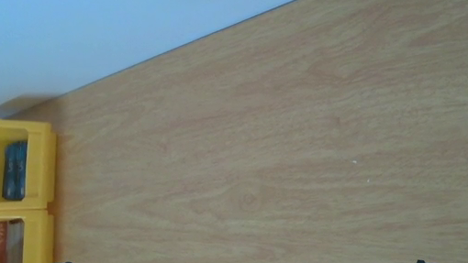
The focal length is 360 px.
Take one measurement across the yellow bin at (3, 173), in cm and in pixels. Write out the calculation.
Physical size: about 12.0 cm
Edge pixels: (3, 120), (3, 209)
Size in the image = 209 - 120 = 89 px
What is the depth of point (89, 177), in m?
0.482
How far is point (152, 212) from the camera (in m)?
0.412
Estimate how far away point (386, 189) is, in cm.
27.5
